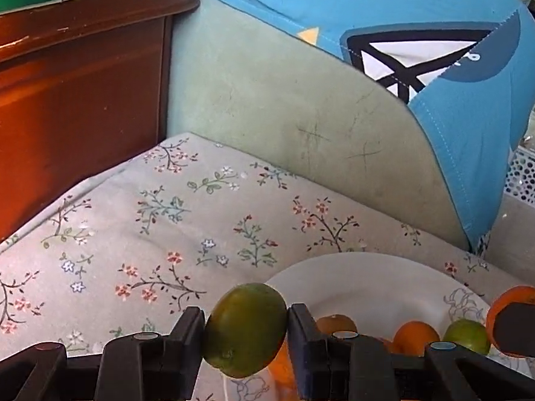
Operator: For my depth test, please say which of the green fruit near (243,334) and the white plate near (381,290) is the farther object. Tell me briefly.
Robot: That's the white plate.
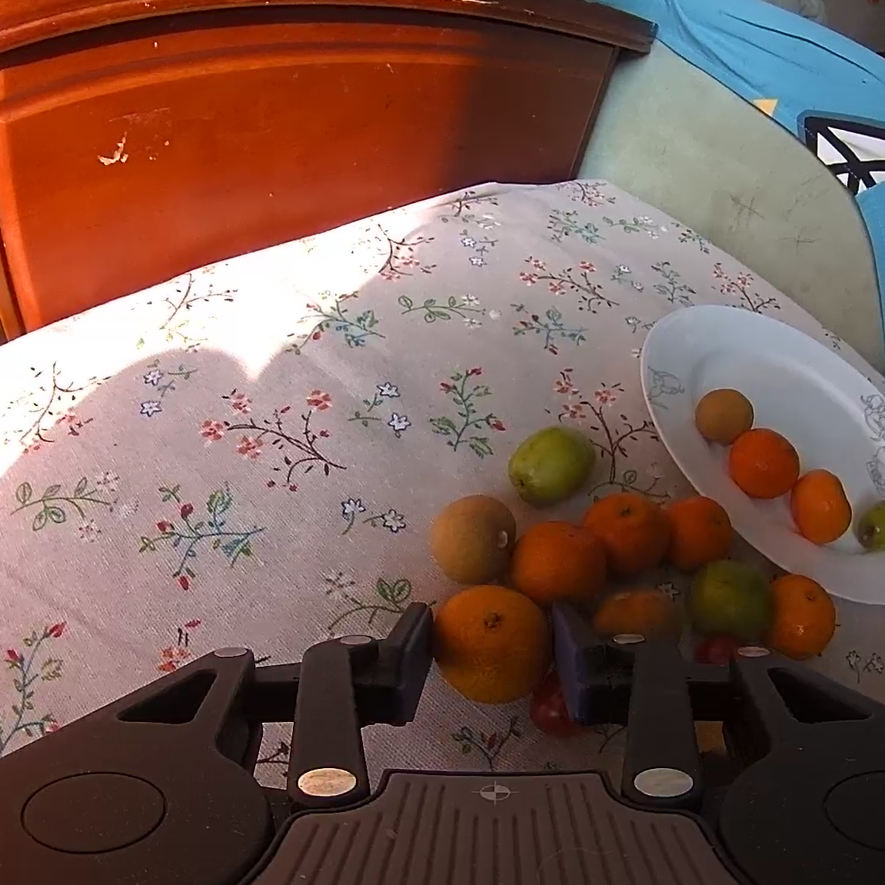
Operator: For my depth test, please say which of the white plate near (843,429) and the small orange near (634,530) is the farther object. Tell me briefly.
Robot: That's the white plate.
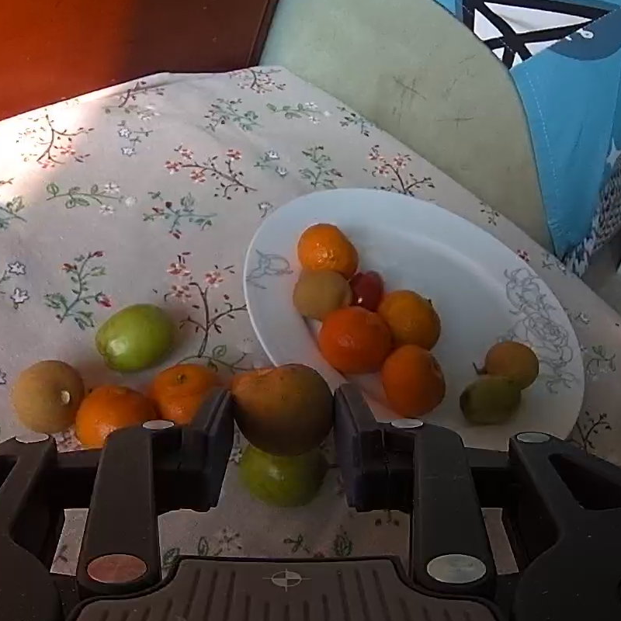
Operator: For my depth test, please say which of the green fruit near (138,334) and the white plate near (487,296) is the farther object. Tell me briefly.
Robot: That's the white plate.
